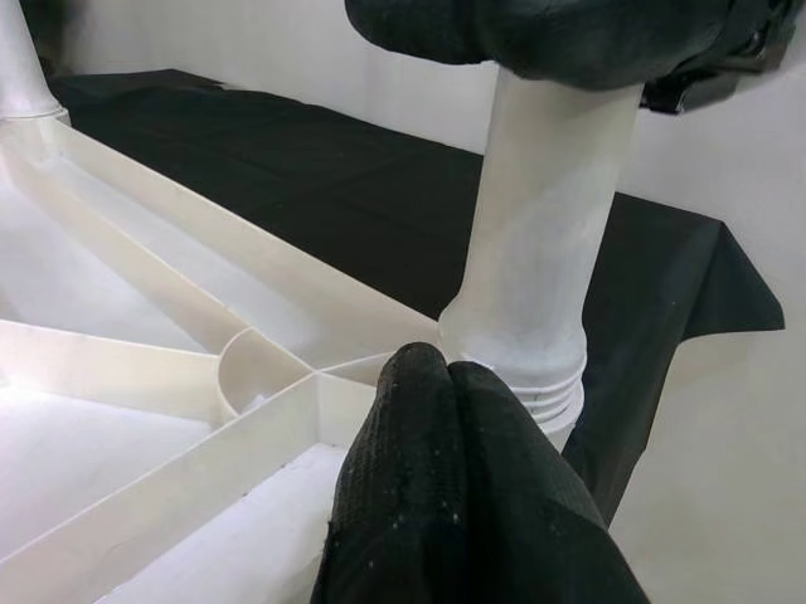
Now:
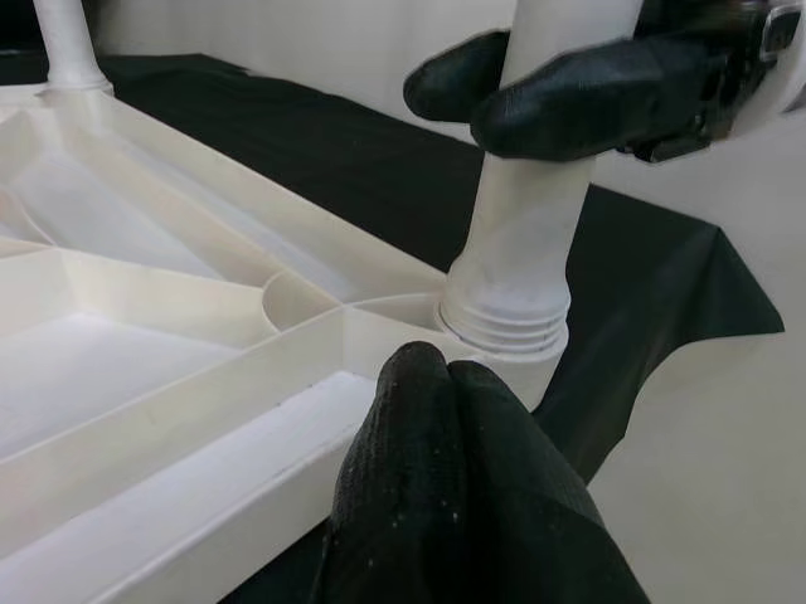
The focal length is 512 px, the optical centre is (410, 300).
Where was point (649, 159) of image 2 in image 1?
moved
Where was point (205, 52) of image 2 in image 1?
[178, 66]
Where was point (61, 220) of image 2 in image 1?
[0, 270]
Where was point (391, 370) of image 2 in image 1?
on the gripper
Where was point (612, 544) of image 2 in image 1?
on the gripper
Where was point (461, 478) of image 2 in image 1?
on the gripper
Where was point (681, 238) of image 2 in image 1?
[686, 237]
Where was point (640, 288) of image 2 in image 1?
[646, 300]
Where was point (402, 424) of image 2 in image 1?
on the gripper
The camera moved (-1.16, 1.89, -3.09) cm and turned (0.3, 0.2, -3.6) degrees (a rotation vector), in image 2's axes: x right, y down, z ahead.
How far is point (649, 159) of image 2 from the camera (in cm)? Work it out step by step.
Same point in image 1: it moved, so can't triangulate
Depth ≈ 15.9 cm
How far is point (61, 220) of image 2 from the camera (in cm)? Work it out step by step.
Same point in image 1: (0, 270)
Lens distortion: small
Without the rotation = (0, 270) rotated by (-0.3, -0.2, 3.6) degrees = (0, 247)
Parallax in x = 0 - 61 = -61 px
Pixels from centre = 0 - 410 = -410 px
Depth = (focal length * move right - pixels from centre * move ahead) / parallax = (512 * (-1.16) - (-410) * (-3.09)) / (-61) = (-593.92 - 1266.9) / (-61) = -1860.82 / (-61) = 30.5 cm
